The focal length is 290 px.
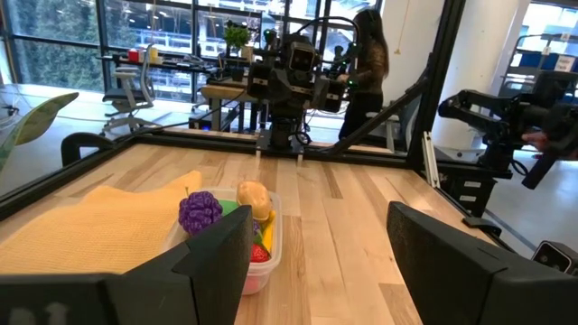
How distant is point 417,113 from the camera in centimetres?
75.4

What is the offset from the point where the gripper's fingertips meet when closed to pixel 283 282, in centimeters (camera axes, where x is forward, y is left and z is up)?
(23.2, 2.0, -11.7)

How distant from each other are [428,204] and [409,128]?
0.30 metres

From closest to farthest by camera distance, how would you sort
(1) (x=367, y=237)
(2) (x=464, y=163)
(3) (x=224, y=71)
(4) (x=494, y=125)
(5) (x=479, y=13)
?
(1) (x=367, y=237)
(4) (x=494, y=125)
(2) (x=464, y=163)
(3) (x=224, y=71)
(5) (x=479, y=13)

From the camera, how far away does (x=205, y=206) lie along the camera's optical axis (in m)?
0.32

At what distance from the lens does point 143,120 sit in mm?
3330

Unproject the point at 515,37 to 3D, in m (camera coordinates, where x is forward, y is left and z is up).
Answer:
(3.999, -3.084, 1.775)

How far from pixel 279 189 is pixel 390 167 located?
36.2cm

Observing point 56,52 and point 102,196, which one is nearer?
point 102,196

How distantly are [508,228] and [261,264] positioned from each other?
3.10 meters

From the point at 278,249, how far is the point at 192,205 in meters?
0.10

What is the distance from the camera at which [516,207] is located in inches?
121.34

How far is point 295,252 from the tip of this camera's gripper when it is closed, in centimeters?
30.2

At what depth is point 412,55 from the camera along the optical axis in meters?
4.60

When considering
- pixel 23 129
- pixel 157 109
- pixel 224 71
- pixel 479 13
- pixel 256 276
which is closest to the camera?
pixel 23 129

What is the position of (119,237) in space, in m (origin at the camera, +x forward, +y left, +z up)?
(0.339, 0.201, -0.084)

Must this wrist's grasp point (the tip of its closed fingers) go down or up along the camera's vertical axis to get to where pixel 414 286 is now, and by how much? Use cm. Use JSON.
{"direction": "down", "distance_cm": 1.7}

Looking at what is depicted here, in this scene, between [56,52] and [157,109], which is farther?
[56,52]

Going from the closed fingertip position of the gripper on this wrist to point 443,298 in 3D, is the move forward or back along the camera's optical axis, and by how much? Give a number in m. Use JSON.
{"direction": "back", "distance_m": 0.037}

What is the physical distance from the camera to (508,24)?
3927 millimetres

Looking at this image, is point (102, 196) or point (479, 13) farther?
point (479, 13)

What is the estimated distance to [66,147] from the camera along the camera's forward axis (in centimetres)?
61.1

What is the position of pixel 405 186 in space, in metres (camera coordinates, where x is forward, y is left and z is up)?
(0.671, -0.262, -0.047)

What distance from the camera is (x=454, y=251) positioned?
0.07 metres

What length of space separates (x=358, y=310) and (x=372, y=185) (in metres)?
0.37

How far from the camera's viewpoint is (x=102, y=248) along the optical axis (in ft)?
1.06

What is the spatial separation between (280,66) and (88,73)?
4830 millimetres
